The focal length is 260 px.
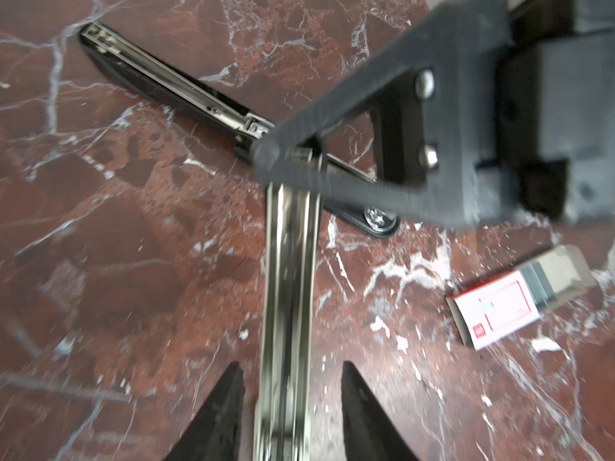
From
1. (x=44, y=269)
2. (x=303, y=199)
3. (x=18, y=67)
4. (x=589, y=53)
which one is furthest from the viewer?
(x=18, y=67)

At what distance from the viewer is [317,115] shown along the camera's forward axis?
0.09m

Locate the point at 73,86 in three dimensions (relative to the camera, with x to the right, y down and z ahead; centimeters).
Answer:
(-19.5, -11.3, 20.4)

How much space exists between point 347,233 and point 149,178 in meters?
0.17

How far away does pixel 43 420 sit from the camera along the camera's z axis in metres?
0.16

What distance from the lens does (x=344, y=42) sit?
260 mm

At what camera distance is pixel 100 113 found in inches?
8.03

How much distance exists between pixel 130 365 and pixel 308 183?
7.16 inches

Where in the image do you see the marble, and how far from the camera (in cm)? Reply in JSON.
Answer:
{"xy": [103, 239], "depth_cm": 18.8}

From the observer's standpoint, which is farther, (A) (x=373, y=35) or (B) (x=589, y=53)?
(A) (x=373, y=35)

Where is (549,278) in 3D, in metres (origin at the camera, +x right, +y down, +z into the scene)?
(0.212, 0.039, 0.242)

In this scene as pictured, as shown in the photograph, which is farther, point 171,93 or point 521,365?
point 521,365

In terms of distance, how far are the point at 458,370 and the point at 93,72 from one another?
0.39m

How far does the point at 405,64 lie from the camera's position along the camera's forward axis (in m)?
0.08

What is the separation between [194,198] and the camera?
0.21m

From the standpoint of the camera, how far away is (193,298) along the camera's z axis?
19.3 centimetres

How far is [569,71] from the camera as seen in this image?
68 mm

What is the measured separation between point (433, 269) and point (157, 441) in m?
0.24
